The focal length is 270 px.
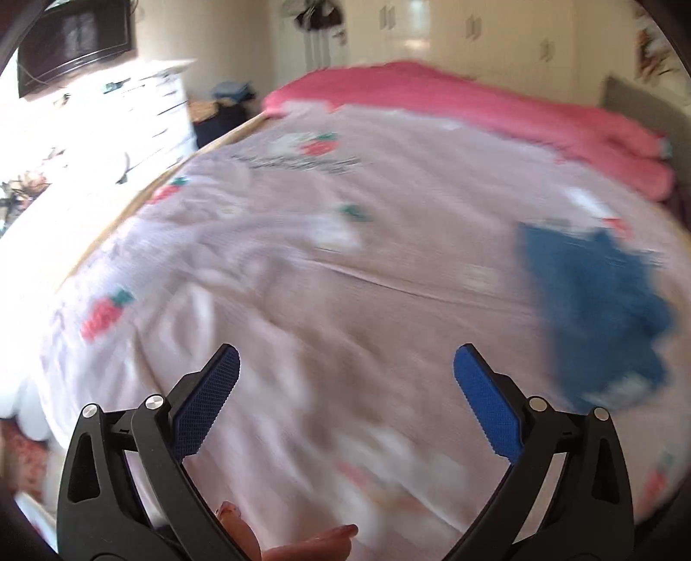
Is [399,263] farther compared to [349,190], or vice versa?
[349,190]

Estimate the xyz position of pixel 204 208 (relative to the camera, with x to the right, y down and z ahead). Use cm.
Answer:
(-18.4, -8.8, 30.8)

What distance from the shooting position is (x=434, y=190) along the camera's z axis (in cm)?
32.6

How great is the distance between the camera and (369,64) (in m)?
1.954

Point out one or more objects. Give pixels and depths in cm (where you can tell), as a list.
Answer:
- pink bedspread (345, 281): 22.8 cm
- wall television (73, 39)
- blue denim pants (595, 311)
- rolled pink duvet (475, 108): 52.5 cm
- white dresser (129, 116)

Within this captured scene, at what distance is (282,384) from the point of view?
15.7 cm

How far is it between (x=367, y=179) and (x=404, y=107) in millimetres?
393

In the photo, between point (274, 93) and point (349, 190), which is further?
point (274, 93)

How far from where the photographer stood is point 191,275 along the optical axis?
0.228m

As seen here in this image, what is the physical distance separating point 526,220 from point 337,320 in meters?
0.280

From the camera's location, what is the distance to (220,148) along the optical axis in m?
0.482

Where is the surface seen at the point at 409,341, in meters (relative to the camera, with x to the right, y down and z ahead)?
(0.047, 0.048, 0.184)

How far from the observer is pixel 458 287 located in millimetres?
219

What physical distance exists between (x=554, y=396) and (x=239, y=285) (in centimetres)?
27.7

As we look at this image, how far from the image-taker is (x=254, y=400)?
15.0 cm

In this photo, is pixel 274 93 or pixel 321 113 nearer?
pixel 321 113

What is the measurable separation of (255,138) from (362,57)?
7.481 ft

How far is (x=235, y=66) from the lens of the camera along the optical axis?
1.771 meters
